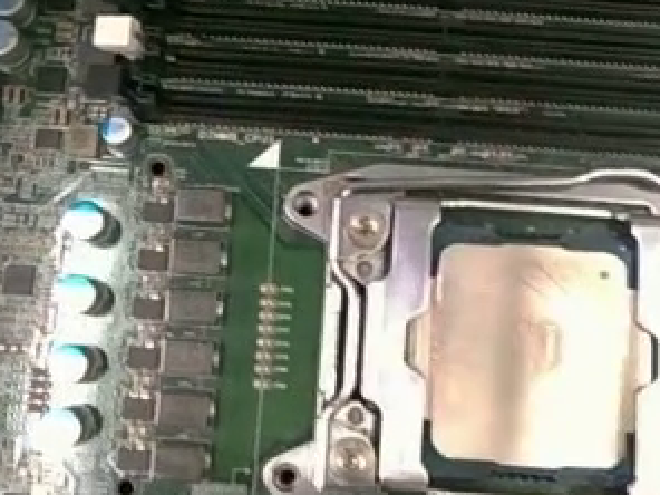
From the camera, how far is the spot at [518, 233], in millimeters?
185 mm.
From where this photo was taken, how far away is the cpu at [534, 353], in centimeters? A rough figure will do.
18 cm.
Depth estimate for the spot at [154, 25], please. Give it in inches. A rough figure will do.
7 in.
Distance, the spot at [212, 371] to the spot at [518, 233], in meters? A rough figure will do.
0.07 m.
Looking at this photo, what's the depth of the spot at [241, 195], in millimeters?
187 mm.
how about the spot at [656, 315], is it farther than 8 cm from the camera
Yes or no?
Yes.
